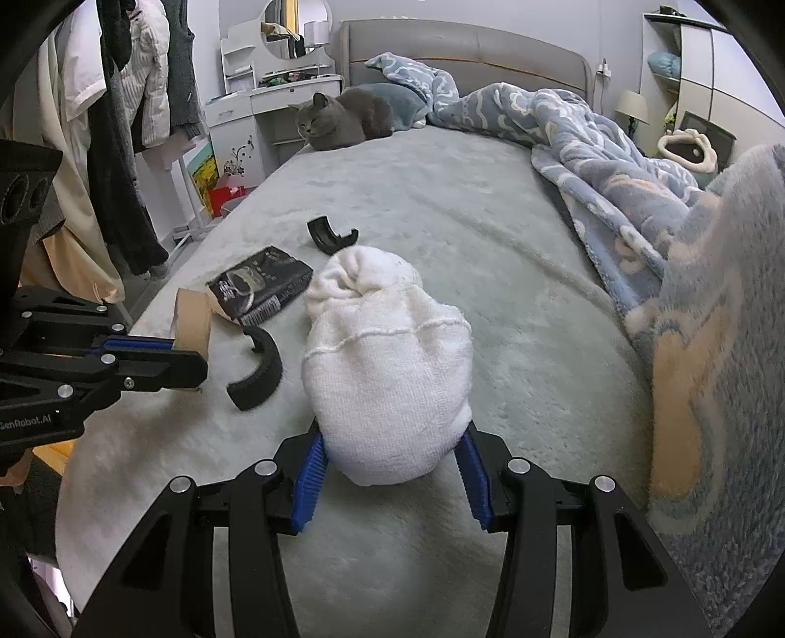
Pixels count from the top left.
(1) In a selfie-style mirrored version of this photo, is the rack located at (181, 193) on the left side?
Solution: no
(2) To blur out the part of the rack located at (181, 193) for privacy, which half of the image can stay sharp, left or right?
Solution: right
